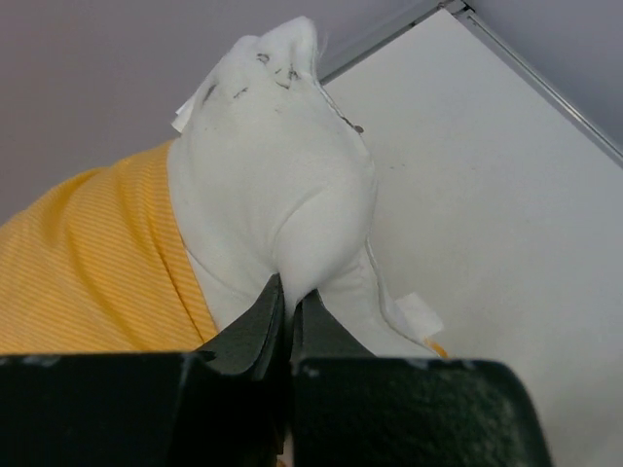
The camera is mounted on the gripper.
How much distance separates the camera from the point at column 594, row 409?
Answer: about 18.0 inches
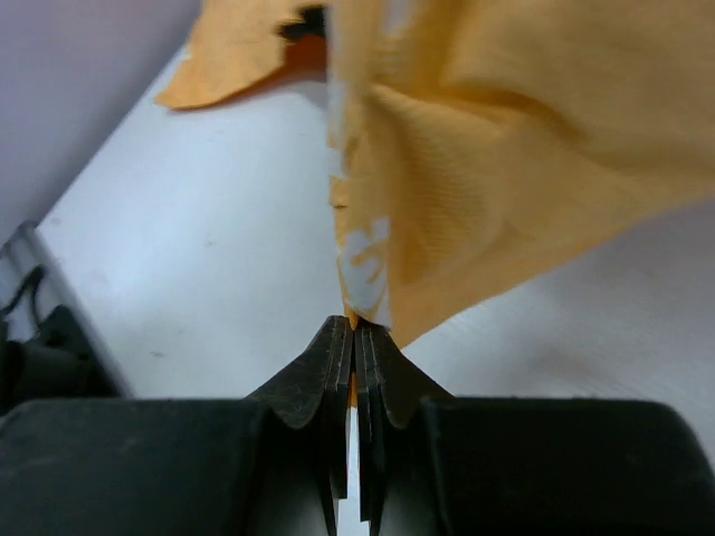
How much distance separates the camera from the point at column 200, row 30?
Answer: about 17.8 inches
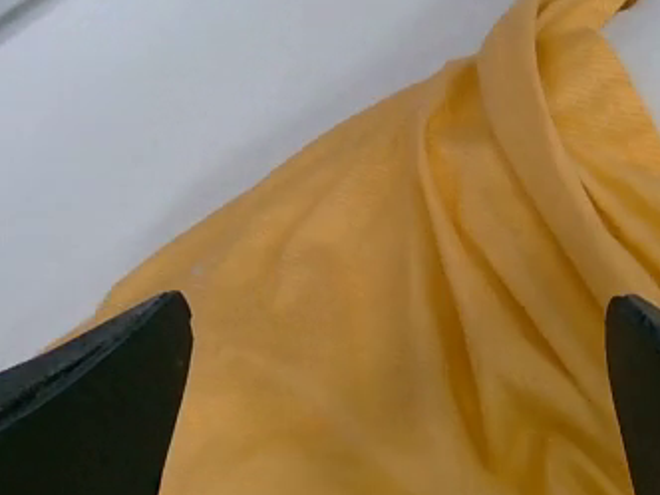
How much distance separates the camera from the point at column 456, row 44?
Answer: about 18.6 inches
